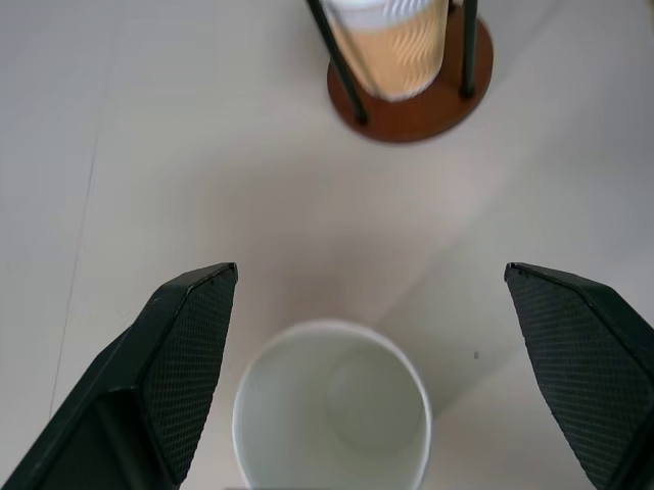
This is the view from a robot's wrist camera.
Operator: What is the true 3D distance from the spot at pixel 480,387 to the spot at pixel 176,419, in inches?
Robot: 6.5 inches
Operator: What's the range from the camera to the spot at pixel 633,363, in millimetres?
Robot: 61 millimetres
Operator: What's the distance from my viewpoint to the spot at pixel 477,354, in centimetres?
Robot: 20.3 centimetres
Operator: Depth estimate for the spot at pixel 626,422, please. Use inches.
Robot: 2.5 inches
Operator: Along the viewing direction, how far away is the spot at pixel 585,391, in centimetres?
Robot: 7.2 centimetres
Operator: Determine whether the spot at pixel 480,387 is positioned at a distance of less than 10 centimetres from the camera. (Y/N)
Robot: N
